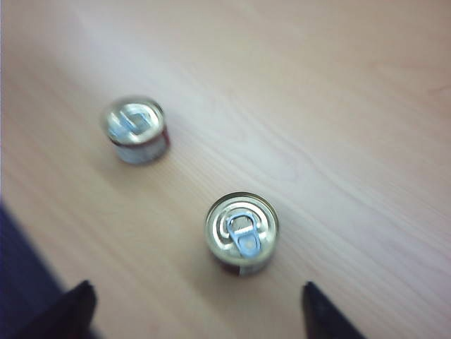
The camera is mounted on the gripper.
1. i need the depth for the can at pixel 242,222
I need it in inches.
About 9.0 inches
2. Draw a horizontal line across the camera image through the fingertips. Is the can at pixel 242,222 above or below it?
Above
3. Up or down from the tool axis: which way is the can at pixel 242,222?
Down
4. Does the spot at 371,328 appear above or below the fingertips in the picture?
Below
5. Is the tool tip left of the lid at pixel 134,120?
No
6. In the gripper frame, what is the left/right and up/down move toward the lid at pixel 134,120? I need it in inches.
Left: 3.2 inches; down: 1.3 inches
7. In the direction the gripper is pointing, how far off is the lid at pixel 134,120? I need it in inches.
About 8.0 inches
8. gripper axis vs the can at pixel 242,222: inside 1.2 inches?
No
